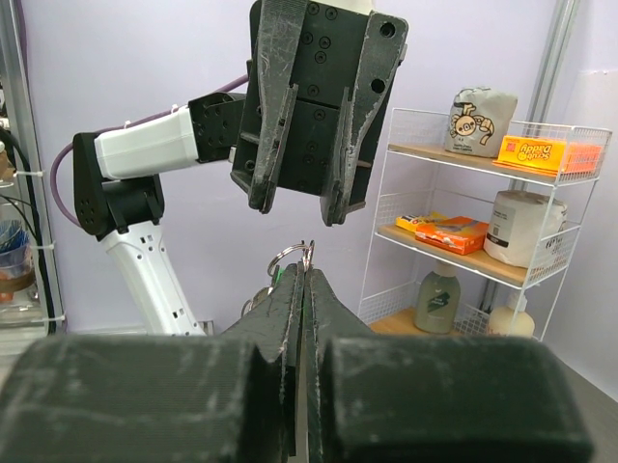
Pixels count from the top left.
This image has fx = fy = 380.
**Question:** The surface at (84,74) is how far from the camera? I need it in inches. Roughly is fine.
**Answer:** 24

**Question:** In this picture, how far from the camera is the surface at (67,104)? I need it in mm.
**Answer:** 607

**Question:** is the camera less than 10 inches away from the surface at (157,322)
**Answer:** no

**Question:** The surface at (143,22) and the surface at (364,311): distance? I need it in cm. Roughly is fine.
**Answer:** 70

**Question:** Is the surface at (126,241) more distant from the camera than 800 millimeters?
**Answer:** no

